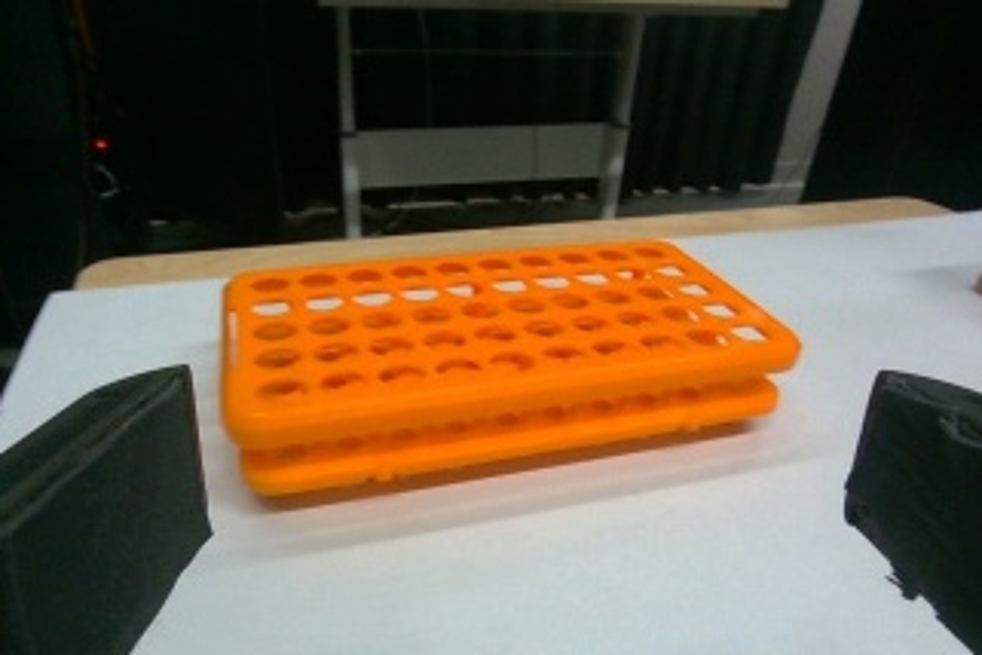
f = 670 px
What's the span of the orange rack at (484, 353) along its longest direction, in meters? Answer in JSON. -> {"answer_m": 0.241}
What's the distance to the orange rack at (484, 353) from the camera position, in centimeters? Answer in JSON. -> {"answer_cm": 27.3}
